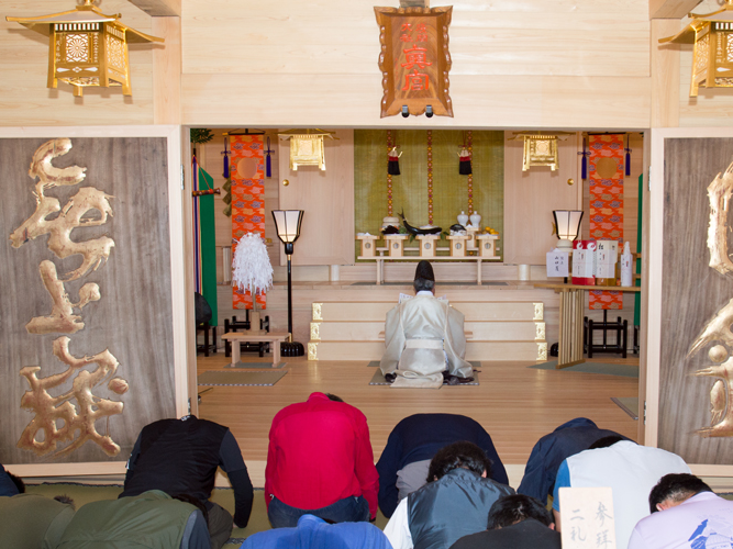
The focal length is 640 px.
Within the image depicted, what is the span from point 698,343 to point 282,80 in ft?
8.54

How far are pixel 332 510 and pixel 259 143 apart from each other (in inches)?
259

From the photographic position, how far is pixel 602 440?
7.26 ft

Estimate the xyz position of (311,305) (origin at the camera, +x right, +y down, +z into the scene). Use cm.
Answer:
(-60, 35, 718)

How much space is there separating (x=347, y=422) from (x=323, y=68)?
1.88 meters

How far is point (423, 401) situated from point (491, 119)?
2369 millimetres

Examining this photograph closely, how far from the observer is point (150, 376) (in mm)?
3541

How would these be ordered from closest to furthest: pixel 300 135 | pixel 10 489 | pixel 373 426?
pixel 10 489 < pixel 373 426 < pixel 300 135

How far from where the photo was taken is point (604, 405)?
15.1ft

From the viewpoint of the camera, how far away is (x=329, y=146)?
8669 millimetres

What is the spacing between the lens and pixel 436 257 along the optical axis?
839 centimetres

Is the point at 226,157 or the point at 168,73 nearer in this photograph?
the point at 168,73

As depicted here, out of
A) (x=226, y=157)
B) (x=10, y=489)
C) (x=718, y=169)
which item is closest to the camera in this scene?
(x=10, y=489)

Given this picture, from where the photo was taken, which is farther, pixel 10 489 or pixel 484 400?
pixel 484 400

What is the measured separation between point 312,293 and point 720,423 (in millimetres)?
4698

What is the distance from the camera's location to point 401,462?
2717 millimetres

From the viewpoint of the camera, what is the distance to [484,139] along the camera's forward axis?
9.06 metres

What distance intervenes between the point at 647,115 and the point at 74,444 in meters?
3.53

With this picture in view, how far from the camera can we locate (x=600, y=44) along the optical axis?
3257 millimetres

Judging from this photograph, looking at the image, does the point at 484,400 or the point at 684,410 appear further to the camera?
the point at 484,400

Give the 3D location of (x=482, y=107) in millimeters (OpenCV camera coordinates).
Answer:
(619, -887, 3324)

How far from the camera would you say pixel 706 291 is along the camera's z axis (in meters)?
3.20

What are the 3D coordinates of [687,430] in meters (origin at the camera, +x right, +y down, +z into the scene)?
(1.72, 0.84, 3.27)
